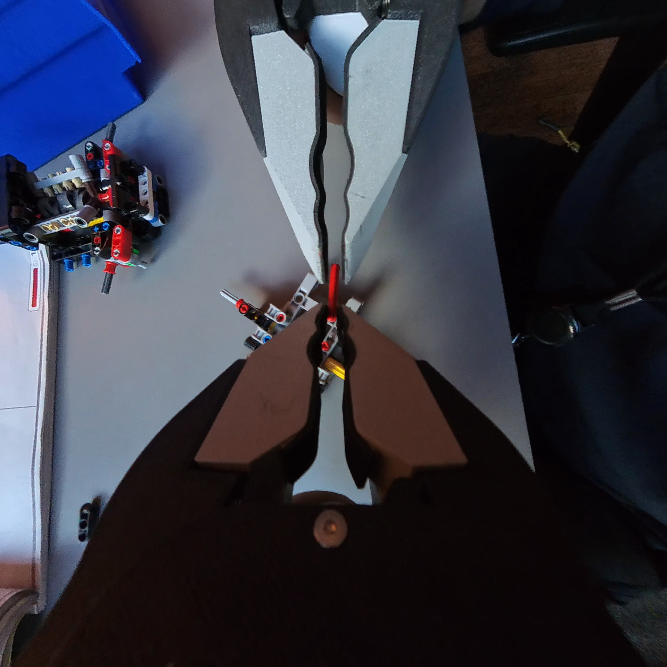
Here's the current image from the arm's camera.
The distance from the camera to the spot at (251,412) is 7.6 cm.
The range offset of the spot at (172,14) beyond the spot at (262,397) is 15.6 cm.
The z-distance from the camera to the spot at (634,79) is 29.8 cm.
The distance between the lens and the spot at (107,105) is 22.1 cm.
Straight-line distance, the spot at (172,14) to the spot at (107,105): 10.0 cm.
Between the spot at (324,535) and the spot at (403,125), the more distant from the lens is the spot at (403,125).
